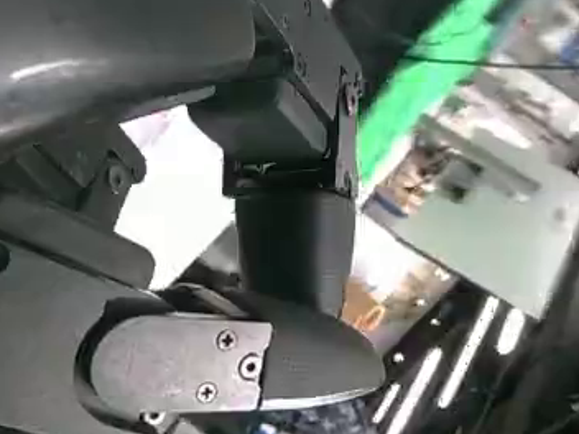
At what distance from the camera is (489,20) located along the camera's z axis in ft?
3.724

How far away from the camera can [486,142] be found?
158.0 centimetres

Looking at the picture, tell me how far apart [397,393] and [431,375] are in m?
0.360

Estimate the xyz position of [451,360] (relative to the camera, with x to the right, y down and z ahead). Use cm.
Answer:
(128.4, 115.3, 516.2)

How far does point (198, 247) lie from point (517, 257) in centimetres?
86.7

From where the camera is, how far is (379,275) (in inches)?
234.39

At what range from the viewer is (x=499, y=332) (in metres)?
4.943

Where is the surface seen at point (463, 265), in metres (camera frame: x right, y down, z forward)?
(0.381, 0.109, 1.441)

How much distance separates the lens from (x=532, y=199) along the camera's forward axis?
5.111ft

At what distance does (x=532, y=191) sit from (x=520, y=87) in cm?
454.4

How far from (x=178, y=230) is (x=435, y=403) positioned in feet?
15.739

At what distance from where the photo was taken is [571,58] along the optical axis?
5870 mm

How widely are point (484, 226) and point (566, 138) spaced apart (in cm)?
466.0

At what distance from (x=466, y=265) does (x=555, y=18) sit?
5227 millimetres

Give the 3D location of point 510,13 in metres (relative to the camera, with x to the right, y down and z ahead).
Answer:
(0.425, -0.392, 1.277)

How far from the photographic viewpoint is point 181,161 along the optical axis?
0.590m

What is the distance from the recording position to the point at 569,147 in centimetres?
567.9

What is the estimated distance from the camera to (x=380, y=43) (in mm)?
910
